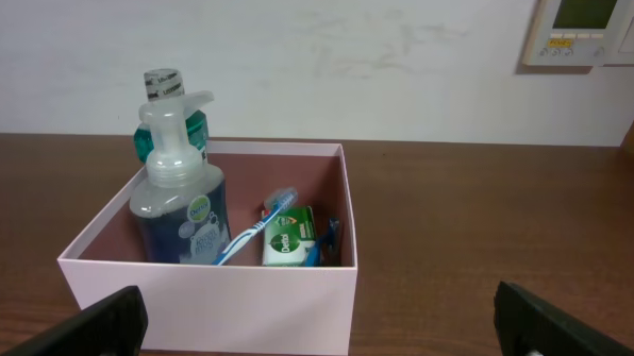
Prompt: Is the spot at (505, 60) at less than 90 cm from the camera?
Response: yes

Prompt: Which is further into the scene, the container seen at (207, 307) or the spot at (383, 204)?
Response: spot at (383, 204)

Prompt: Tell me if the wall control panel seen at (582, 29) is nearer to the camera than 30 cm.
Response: no

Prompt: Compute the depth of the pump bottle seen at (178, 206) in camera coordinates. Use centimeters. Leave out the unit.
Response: 26.0

